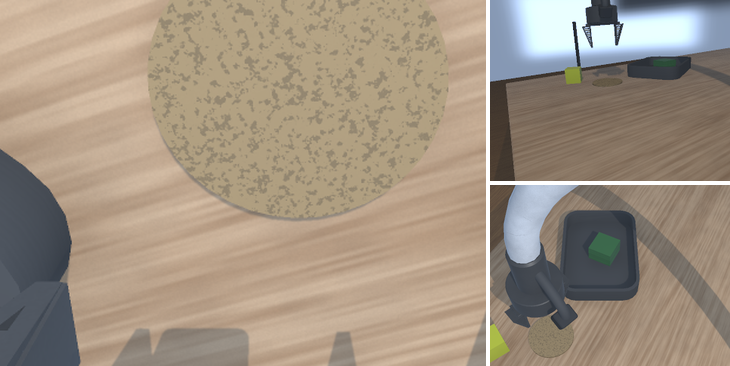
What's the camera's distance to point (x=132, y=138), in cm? 19.4
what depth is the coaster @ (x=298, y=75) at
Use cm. 17.4
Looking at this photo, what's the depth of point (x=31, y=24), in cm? 17.9
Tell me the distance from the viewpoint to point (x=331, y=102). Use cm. 17.7
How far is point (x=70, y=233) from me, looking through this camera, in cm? 21.3
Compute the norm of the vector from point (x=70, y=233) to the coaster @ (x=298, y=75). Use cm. 9.6
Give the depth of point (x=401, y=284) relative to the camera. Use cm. 21.1
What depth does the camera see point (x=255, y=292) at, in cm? 21.8
